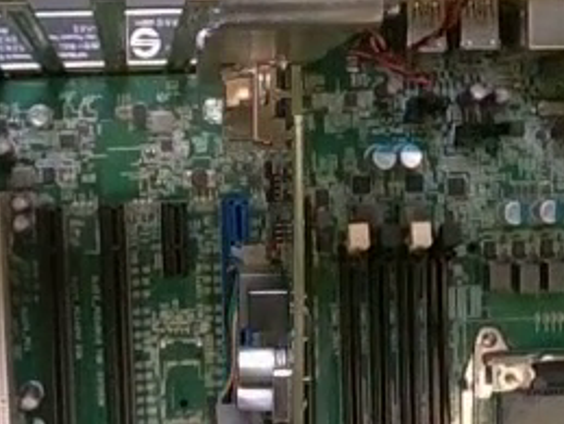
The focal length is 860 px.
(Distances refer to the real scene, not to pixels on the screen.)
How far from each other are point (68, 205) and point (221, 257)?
5.4cm

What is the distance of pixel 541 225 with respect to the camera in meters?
0.310

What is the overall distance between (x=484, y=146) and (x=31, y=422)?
0.181 metres

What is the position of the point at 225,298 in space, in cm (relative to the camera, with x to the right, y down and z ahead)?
(-2.0, 3.0, 29.1)

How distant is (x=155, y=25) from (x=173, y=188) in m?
0.088

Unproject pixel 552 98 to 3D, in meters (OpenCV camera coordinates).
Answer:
(0.093, -0.039, 0.310)

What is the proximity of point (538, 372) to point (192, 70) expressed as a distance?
0.160m

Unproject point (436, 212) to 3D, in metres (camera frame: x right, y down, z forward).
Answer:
(0.052, 0.000, 0.304)

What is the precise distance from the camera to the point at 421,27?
0.285 meters

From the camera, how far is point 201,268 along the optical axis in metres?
0.290

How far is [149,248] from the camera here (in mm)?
287

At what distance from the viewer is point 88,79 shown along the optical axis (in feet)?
0.929

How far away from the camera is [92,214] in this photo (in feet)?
0.930

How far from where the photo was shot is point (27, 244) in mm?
278

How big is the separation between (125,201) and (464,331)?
0.126m

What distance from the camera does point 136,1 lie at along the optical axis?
7.27 inches

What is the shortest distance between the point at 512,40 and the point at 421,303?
0.303 feet

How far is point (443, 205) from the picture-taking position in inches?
11.97
